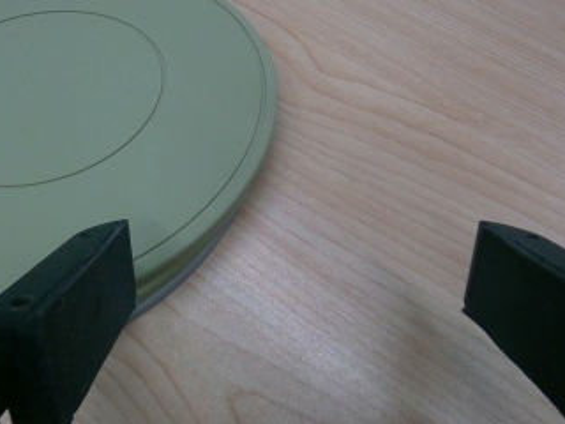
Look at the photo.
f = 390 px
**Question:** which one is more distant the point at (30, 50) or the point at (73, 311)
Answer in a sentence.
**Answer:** Seen from the camera, of the point at (30, 50) and the point at (73, 311) the further one is the point at (30, 50).

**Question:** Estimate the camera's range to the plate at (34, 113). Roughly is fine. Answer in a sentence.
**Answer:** The plate at (34, 113) has a depth from the camera of 0.11 metres.

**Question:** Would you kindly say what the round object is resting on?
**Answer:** On a wood-grain surface.

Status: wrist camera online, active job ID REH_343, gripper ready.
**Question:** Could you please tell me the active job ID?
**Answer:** REH_343

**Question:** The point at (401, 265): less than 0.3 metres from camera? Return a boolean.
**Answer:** True

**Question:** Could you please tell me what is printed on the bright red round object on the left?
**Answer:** The round object on the left is actually a muted green, and it shows only thin circular lines rather than any print.

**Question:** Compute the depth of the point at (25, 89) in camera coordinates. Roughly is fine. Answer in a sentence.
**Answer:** The point at (25, 89) is at a depth of 0.11 metres.

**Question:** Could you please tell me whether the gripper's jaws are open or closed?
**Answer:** The gripper's jaws are open, with a wide gap between them.

